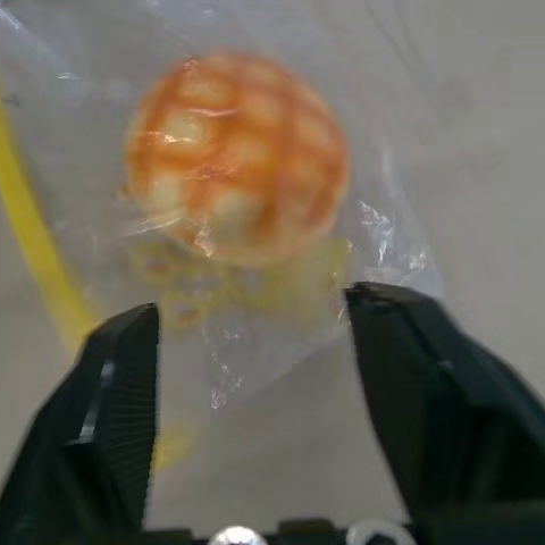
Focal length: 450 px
Question: A person stands across from the camera looking straight at it. To that person, is the yellow strip on the left or right side of the orange snack?
[A] left
[B] right
Answer: [B]

Question: Seen from the camera, is the motion right or left when the hand shifts sideways from where the yellow strip is to where the orange snack is?
[A] left
[B] right
Answer: [B]

